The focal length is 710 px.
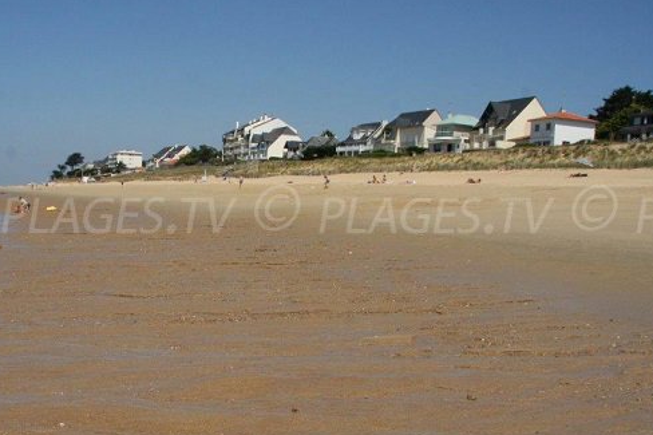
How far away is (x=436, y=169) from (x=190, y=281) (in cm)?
4041

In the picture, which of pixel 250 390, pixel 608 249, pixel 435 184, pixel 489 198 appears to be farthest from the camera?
pixel 435 184

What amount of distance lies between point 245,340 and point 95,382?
1566mm

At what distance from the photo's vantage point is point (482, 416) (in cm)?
432

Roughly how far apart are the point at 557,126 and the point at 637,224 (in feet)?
182

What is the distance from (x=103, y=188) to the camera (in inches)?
2714

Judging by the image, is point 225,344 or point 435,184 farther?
point 435,184

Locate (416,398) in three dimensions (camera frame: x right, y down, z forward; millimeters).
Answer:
(594, 1188, 4675)

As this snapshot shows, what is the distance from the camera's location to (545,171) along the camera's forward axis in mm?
35626

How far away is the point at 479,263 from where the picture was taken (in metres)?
11.1

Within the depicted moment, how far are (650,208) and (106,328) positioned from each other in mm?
15451

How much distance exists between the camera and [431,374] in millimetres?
5207

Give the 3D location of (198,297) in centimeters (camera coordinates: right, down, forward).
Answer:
(-151, 95, 842)

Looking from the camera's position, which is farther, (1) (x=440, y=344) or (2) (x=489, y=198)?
(2) (x=489, y=198)

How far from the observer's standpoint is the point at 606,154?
39.4m

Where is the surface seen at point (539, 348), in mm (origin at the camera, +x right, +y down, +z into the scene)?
(1762, 1084, 5900)

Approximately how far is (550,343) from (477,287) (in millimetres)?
2812

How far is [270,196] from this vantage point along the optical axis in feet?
117

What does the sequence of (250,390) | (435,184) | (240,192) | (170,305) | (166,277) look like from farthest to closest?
(240,192)
(435,184)
(166,277)
(170,305)
(250,390)

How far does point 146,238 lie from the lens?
16.2 metres

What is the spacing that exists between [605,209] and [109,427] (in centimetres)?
1697

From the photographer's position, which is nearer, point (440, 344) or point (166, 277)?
point (440, 344)

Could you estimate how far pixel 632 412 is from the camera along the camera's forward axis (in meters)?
4.37
